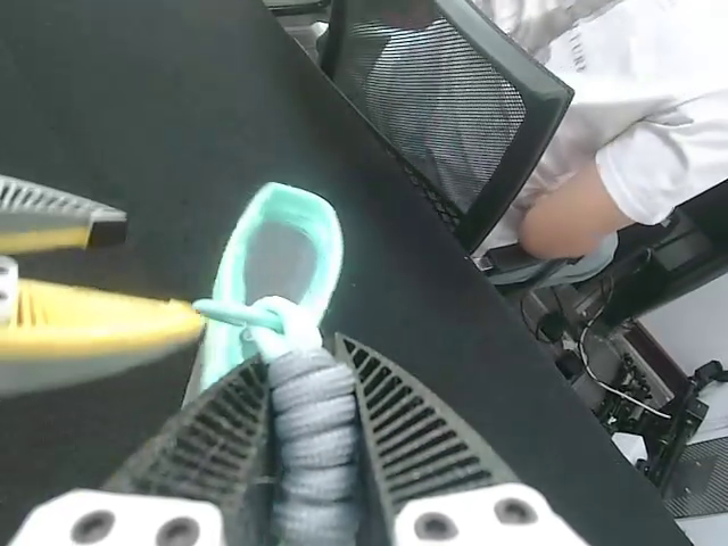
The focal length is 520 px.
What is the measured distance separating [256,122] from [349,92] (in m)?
0.207

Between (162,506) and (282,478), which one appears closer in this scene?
(162,506)

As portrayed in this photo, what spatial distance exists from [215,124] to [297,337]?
42.5 cm

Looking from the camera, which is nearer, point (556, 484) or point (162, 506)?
point (162, 506)

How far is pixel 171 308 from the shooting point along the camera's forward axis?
0.177 m

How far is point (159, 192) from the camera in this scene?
430 millimetres

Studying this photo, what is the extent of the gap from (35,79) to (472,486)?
0.495 metres

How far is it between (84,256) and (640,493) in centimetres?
52.4

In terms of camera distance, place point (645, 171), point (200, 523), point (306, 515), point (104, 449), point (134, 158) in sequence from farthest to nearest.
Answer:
point (645, 171) > point (134, 158) > point (104, 449) > point (306, 515) > point (200, 523)

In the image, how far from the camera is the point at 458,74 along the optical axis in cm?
55.5

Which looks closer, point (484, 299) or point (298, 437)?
point (298, 437)

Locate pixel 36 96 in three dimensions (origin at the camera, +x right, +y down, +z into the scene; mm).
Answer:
(-265, -140, 428)

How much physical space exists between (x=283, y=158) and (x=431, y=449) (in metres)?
0.449

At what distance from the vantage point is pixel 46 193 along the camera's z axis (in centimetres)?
19.3

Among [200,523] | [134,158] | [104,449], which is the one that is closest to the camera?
[200,523]

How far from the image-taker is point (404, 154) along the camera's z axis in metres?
0.658

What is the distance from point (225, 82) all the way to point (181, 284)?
0.242 meters

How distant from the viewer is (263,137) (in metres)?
0.512

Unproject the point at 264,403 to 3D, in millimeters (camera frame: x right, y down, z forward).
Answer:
(-19, 28, 104)

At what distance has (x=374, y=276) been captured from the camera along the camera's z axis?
1.578 feet

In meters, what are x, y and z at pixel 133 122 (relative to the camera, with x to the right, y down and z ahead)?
(-0.197, -0.125, 0.456)

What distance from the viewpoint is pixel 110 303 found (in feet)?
0.521

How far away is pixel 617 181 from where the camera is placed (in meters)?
0.592
